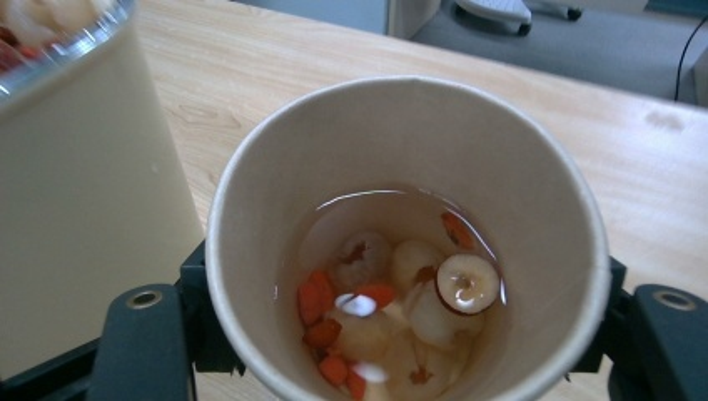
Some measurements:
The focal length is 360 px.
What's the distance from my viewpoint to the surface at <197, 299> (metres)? 0.073 m.
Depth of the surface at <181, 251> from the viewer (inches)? 5.6 in.
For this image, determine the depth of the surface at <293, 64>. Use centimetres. 33.2 cm.
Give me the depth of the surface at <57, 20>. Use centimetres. 10.5 cm.
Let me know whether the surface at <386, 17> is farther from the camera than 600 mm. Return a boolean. True
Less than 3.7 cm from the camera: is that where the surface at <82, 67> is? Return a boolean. False
